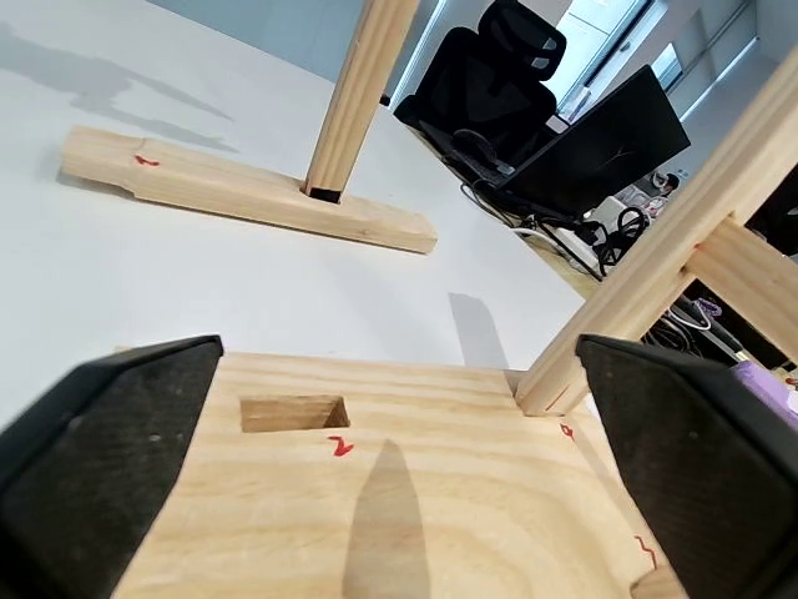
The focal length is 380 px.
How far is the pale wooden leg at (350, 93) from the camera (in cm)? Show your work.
Real span ≈ 2.6 cm
Edge pixels: (335, 87), (377, 103)
Span in pixels = √((377 − 335)² + (103 − 87)²) = 45 px
Distance = focal length × real span ÷ span in pixels = 380 × 2.6 ÷ 45 = 22.0 cm
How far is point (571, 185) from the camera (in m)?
0.68
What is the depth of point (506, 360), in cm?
27.5
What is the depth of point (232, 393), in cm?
11.9
